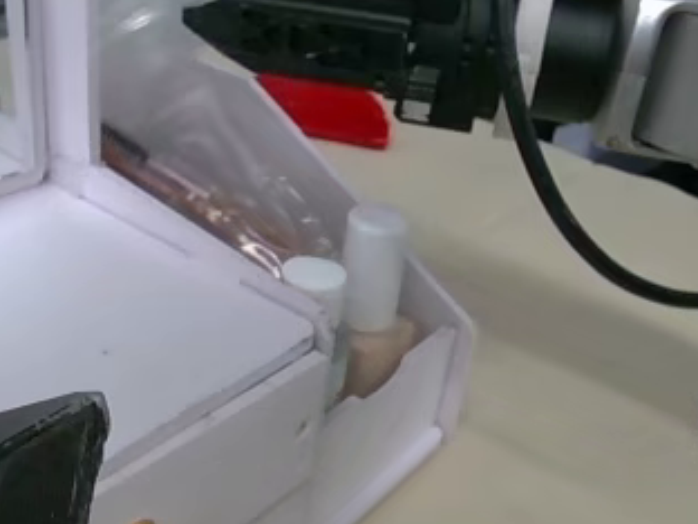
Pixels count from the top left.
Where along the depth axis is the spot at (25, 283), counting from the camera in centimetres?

29.4 cm

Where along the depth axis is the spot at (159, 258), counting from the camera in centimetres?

31.1 cm

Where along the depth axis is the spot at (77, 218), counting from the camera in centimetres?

33.1 cm

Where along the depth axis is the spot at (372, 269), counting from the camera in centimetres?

33.9 cm

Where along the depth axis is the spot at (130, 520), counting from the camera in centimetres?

21.5 cm

